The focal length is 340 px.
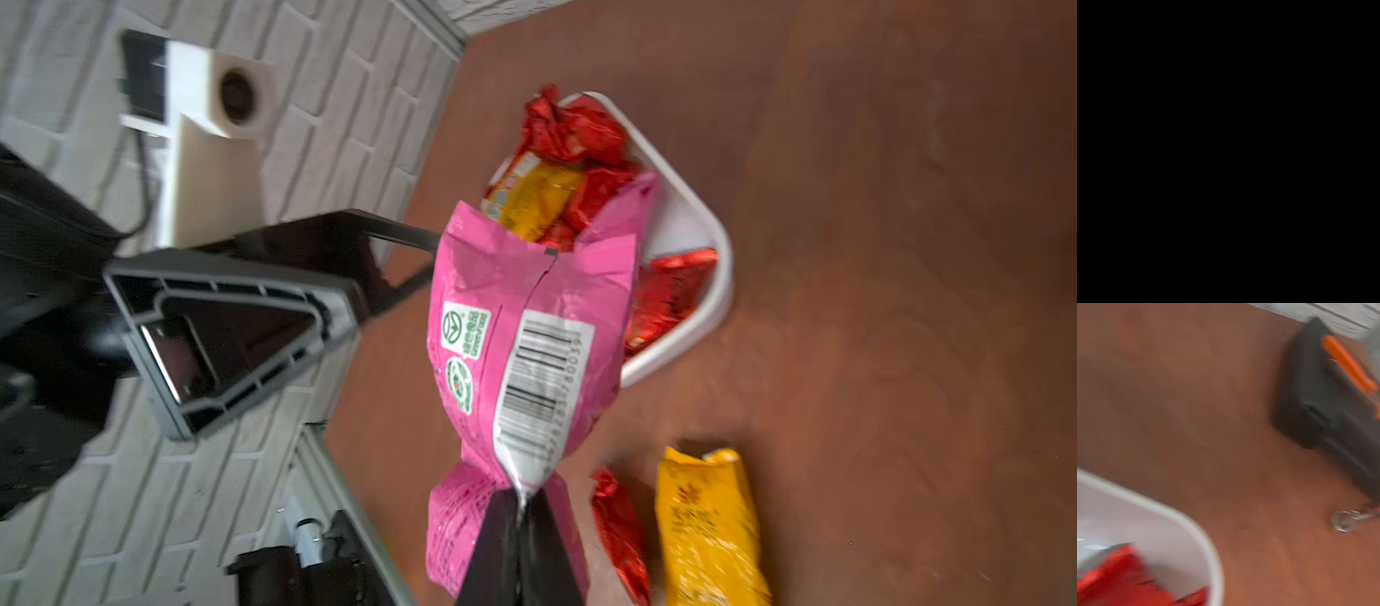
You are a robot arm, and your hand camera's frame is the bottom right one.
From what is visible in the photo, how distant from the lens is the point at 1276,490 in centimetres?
40.0

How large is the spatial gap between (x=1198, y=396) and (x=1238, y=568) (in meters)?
0.180

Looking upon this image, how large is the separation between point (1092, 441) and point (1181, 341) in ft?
0.527

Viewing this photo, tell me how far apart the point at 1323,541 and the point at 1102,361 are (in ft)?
0.925

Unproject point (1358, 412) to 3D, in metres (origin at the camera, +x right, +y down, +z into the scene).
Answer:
(0.173, -0.055, 0.438)

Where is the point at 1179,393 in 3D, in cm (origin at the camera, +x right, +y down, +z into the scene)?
(-4.4, -5.8, 39.6)

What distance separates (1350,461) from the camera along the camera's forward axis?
435 mm

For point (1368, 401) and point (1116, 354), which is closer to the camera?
point (1116, 354)

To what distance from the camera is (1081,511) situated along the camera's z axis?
0.904 ft

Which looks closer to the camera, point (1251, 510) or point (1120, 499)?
point (1120, 499)

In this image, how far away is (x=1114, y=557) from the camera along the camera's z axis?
0.922 feet

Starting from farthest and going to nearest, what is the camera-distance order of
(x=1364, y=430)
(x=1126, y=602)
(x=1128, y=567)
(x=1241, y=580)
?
(x=1364, y=430), (x=1241, y=580), (x=1128, y=567), (x=1126, y=602)

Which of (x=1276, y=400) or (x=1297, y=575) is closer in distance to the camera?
(x=1297, y=575)

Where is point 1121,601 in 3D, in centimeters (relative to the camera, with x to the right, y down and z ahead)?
(-6.5, 9.0, 24.9)

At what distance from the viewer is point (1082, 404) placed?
0.343m

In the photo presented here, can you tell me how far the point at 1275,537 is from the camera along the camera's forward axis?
36.9 centimetres

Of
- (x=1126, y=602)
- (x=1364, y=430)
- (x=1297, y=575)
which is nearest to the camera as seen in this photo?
(x=1126, y=602)

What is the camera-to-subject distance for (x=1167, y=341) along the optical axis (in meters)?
0.421

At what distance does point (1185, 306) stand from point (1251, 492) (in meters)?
0.229

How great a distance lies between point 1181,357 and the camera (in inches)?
16.57

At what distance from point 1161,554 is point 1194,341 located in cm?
25.2

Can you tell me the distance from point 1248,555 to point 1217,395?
0.576 ft

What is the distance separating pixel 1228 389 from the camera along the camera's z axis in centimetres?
43.4
